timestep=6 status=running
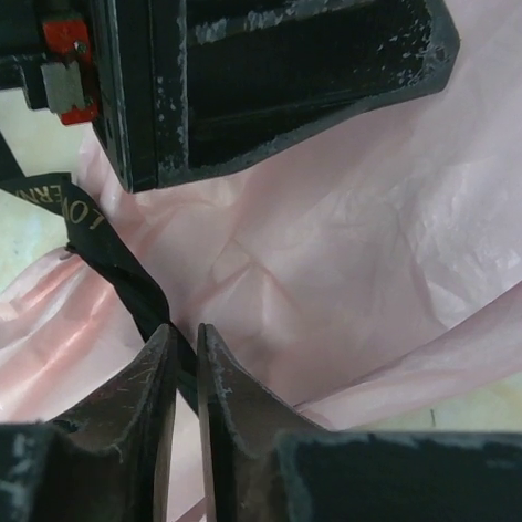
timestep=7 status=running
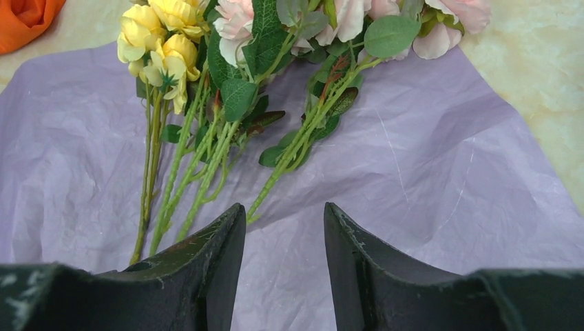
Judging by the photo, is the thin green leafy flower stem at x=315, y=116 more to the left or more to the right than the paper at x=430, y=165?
left
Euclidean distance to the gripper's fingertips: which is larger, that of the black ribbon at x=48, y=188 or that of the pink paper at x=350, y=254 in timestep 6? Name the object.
black ribbon
